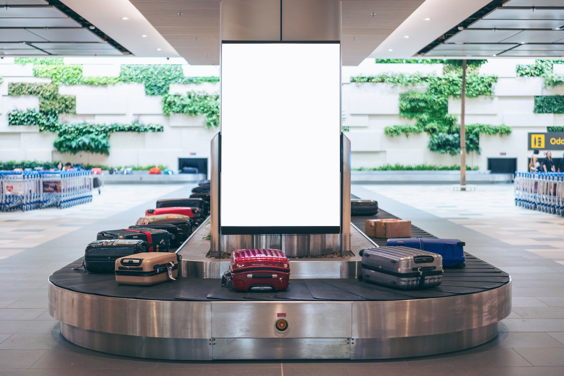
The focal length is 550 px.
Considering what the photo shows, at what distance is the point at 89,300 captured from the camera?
412 cm

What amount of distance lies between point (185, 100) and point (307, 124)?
23.5m

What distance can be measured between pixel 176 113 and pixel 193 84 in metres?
1.71

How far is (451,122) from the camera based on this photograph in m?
27.9

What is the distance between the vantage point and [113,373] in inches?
144

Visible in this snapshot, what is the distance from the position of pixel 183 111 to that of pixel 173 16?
56.7ft

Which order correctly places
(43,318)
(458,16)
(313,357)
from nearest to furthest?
(313,357)
(43,318)
(458,16)

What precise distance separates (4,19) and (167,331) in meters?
10.4

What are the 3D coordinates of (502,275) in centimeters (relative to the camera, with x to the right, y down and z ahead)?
(193, 77, 481)

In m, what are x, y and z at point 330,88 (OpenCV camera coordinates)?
(0.44, -0.89, 4.94)

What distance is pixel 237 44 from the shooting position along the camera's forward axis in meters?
4.91

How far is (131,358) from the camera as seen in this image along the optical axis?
13.1 ft

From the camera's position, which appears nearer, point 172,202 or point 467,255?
point 467,255

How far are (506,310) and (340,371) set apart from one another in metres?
1.62

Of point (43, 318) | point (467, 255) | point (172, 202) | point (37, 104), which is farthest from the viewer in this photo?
point (37, 104)

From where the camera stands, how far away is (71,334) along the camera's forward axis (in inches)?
168

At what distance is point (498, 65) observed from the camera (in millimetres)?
27719

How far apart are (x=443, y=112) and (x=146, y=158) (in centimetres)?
1519

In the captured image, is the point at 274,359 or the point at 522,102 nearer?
the point at 274,359

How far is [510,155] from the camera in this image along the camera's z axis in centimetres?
2748

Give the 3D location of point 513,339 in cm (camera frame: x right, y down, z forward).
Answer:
(181, 119, 432)

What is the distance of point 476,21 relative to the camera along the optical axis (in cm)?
1191

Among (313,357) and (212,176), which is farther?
(212,176)
